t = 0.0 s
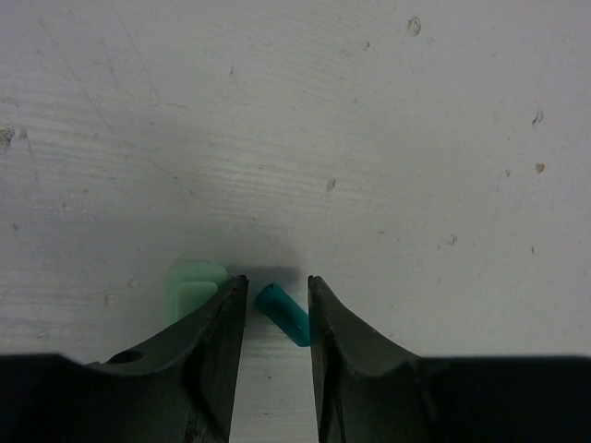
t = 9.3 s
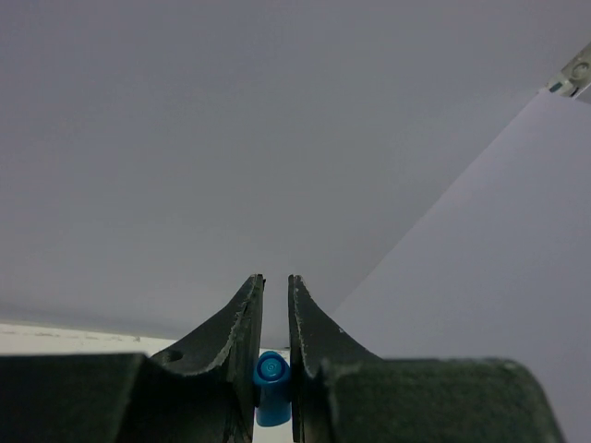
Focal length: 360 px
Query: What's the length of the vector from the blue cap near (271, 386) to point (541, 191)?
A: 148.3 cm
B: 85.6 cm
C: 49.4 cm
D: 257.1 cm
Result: B
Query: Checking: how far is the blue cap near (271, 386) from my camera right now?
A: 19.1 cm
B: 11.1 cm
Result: B
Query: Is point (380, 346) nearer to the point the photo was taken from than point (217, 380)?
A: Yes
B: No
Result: B
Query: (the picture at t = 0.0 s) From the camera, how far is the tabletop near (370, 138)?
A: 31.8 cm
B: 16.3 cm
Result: B
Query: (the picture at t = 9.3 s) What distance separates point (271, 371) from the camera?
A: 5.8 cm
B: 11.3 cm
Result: B
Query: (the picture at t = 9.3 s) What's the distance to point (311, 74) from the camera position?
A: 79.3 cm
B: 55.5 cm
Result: B
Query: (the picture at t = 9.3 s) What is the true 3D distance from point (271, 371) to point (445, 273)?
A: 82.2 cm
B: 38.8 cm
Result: A
